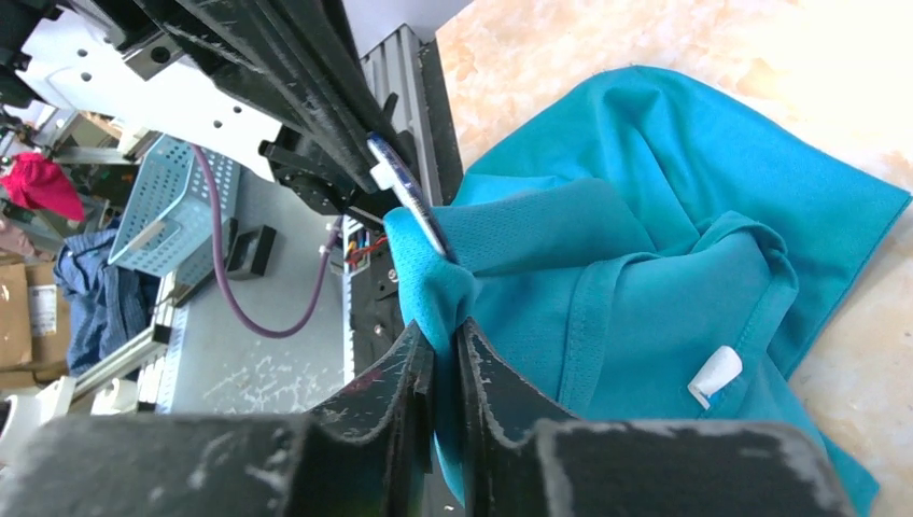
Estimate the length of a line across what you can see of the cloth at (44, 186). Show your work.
Physical size ≈ 22.9 cm
Edge pixels: (39, 208), (51, 162)
Size in the image = √((51 - 39)² + (208 - 162)²) = 48 px
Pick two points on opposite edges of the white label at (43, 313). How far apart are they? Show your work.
Physical size ≈ 12.4 cm
Edge pixels: (43, 285), (43, 335)
Size in the image = 335 - 285 = 50 px
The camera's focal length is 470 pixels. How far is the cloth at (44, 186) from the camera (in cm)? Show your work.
Depth = focal length × physical size / size in the image = 470 × 22.9 / 48 = 224.2 cm
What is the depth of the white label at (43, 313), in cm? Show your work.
Depth = focal length × physical size / size in the image = 470 × 12.4 / 50 = 116.6 cm
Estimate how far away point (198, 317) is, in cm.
68.3
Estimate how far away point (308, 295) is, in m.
0.539
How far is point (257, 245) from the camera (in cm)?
61.2
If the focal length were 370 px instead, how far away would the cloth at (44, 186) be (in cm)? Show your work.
Depth = focal length × physical size / size in the image = 370 × 22.9 / 48 = 176.5 cm
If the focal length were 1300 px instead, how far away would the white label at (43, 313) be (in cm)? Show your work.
Depth = focal length × physical size / size in the image = 1300 × 12.4 / 50 = 322.4 cm
